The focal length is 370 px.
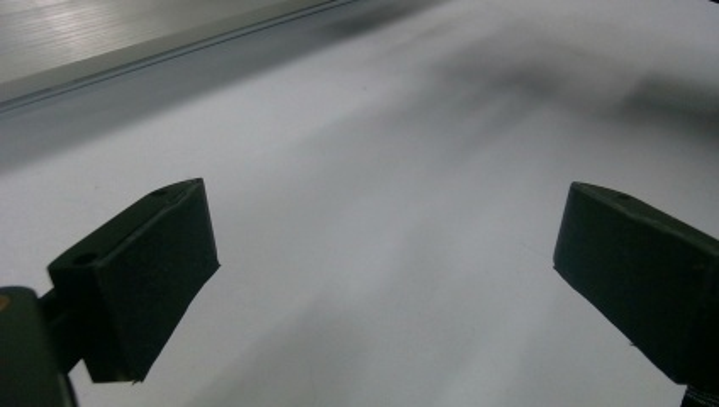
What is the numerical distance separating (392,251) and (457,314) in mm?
37

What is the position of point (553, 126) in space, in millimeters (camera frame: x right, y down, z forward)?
(125, -50, 236)

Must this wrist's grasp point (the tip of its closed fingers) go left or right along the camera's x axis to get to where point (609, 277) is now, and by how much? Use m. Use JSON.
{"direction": "right", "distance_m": 0.044}

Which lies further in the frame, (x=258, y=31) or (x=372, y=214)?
(x=258, y=31)

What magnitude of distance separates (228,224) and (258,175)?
1.22 inches

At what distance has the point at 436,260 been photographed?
0.16 metres

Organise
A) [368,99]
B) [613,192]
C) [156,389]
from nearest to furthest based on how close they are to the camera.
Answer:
[613,192] → [156,389] → [368,99]

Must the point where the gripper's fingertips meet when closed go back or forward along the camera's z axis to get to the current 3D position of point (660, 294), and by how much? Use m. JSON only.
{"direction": "back", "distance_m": 0.043}

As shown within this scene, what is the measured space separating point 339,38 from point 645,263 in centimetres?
25.0

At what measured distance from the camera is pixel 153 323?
0.07m

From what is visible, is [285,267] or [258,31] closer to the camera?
[285,267]

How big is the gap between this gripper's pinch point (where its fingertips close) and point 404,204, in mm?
69

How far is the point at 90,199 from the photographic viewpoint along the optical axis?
0.525 feet

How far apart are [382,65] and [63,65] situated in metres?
0.18

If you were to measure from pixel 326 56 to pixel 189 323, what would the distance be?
0.19 m

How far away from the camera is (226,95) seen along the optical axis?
215mm

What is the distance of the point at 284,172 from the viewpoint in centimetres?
18.3

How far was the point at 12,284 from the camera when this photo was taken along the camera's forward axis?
5.26 inches

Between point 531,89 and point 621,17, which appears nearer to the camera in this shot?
point 531,89

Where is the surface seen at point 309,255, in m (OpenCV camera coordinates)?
(-0.021, 0.022, 0.156)

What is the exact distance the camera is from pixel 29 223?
5.90 inches

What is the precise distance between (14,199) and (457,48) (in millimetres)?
282

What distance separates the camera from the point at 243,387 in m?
0.12

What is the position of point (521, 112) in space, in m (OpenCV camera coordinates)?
(0.106, -0.060, 0.240)

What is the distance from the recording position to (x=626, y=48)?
32.0 cm

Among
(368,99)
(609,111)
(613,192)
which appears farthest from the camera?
(609,111)

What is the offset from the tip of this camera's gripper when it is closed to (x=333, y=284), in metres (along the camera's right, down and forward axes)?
(-0.021, 0.031, 0.038)
